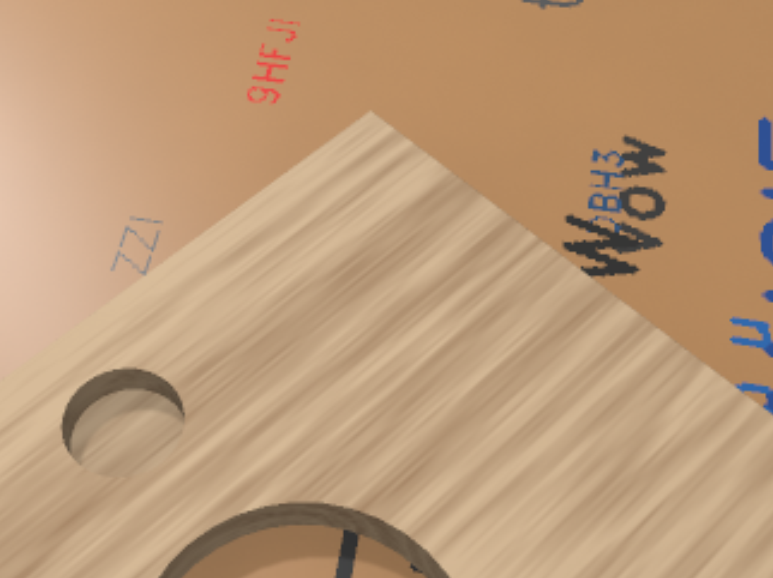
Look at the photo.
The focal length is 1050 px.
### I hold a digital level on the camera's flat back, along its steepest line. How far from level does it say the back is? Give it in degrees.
35 degrees

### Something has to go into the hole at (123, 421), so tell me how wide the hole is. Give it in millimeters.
20 mm

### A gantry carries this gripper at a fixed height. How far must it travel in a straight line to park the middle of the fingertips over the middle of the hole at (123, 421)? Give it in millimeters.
53 mm

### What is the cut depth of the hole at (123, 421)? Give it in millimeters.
7 mm

